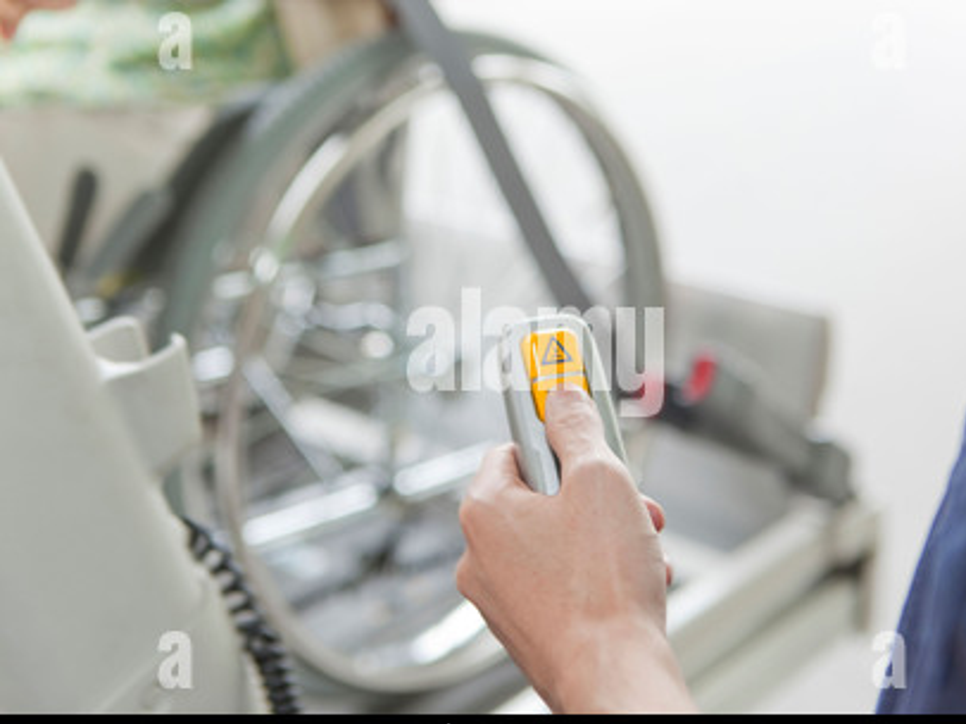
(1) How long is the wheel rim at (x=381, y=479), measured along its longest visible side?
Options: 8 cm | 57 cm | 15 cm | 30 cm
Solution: 57 cm
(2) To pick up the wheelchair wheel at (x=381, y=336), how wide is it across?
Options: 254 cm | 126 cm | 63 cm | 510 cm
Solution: 63 cm
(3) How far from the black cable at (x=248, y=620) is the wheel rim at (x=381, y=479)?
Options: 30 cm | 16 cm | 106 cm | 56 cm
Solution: 56 cm
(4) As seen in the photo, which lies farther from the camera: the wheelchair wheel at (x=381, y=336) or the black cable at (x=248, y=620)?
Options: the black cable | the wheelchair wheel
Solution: the wheelchair wheel
